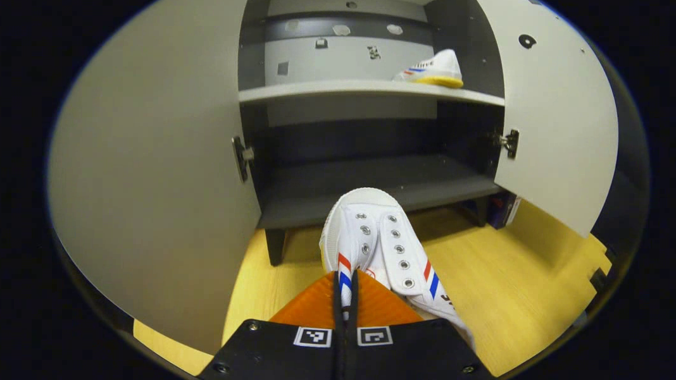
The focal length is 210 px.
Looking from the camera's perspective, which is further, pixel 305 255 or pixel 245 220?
pixel 305 255

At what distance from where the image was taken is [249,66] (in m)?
0.284

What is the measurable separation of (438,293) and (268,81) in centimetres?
55.7

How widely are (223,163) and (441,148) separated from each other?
541 mm

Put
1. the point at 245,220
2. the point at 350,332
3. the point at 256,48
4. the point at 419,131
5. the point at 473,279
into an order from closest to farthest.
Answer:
the point at 350,332 < the point at 245,220 < the point at 473,279 < the point at 256,48 < the point at 419,131

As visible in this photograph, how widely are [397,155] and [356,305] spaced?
0.474 metres

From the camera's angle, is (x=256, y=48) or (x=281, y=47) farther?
(x=281, y=47)

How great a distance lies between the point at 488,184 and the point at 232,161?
1.416ft

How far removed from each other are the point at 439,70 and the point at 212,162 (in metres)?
0.306

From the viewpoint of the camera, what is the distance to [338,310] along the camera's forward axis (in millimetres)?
85

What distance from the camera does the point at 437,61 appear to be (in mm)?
208

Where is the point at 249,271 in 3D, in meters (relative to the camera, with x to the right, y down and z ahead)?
(-0.164, 0.172, 0.321)

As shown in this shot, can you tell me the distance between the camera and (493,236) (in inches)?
13.63

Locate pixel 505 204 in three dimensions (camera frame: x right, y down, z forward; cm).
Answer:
(36.6, 4.0, 33.0)

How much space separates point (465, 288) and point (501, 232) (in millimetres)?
219

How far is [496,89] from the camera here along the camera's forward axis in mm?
258

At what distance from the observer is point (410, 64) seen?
0.437 metres

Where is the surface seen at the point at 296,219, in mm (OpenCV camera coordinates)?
(-58, 47, 275)

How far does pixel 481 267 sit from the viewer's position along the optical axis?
0.274m

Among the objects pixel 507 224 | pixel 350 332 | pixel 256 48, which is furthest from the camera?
pixel 507 224

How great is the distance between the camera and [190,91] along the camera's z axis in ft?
0.345

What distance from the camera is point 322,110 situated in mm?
448

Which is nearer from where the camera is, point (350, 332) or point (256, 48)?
point (350, 332)
